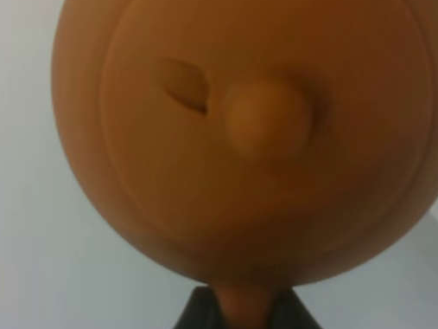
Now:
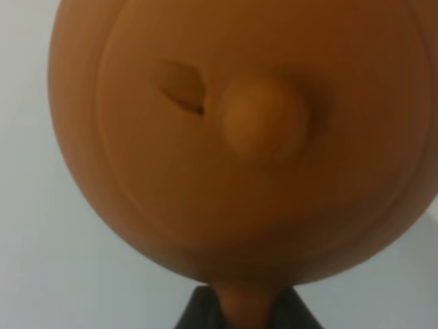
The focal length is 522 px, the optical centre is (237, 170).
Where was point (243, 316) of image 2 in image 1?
moved
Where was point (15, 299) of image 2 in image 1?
out of view
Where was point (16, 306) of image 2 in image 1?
out of view
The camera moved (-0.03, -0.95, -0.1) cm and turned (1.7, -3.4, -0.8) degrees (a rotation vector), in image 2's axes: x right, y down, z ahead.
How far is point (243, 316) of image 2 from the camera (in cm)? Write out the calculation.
Match in image 1: it moved, so can't triangulate
Depth ≈ 10.3 cm
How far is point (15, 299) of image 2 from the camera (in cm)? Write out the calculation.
Match in image 1: out of view, so can't triangulate
Depth ≈ 26.0 cm
